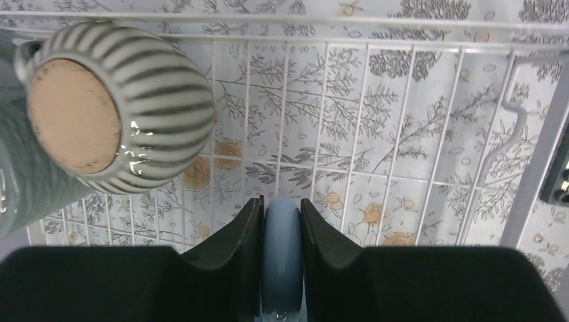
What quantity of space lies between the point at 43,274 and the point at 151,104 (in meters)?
0.13

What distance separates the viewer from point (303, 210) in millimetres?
121

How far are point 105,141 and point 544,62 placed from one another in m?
0.28

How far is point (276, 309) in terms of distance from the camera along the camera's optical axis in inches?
4.23

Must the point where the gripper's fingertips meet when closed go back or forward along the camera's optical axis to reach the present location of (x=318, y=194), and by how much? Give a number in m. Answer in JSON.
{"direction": "forward", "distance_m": 0.111}

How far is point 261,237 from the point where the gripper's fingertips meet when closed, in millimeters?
31

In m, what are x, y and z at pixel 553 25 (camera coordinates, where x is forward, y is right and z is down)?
(0.191, 0.179, -0.092)

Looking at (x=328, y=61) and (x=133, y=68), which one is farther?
(x=328, y=61)

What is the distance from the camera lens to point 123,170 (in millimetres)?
153

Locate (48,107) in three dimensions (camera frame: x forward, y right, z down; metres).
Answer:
(0.148, -0.123, -0.029)

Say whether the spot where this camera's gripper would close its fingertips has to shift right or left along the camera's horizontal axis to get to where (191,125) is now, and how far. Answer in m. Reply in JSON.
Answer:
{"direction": "left", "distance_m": 0.052}

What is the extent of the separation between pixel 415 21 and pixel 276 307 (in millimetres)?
208

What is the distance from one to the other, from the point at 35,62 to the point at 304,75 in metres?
0.17

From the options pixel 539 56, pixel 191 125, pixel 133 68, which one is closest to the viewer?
pixel 133 68

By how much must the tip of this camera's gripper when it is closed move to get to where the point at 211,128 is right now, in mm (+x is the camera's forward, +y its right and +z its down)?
(51, -49, -43)

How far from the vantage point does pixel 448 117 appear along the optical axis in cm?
22.0

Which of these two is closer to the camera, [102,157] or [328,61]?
[102,157]

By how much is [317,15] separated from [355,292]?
0.22 metres

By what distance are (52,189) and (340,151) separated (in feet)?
0.69

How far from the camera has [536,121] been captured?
0.683 feet

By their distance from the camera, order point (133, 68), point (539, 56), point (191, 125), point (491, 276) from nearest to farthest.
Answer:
point (491, 276) → point (133, 68) → point (191, 125) → point (539, 56)

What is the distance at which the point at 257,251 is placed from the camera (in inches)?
4.51

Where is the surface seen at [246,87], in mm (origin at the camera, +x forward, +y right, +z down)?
(249, -34, -66)

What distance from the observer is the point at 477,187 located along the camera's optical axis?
22.9 cm

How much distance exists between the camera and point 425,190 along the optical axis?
0.784 feet

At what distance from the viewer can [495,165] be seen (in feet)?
0.73

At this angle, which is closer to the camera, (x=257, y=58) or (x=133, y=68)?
(x=133, y=68)
